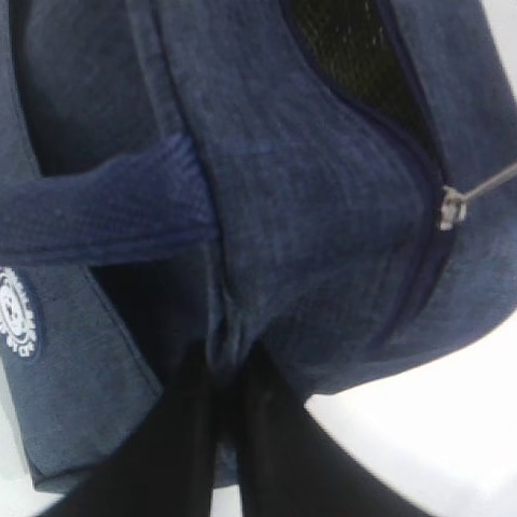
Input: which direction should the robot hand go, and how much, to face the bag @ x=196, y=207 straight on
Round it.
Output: 1 cm left and 5 cm up to line up with the bag @ x=196, y=207.
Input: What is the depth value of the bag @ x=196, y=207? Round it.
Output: 9 cm.
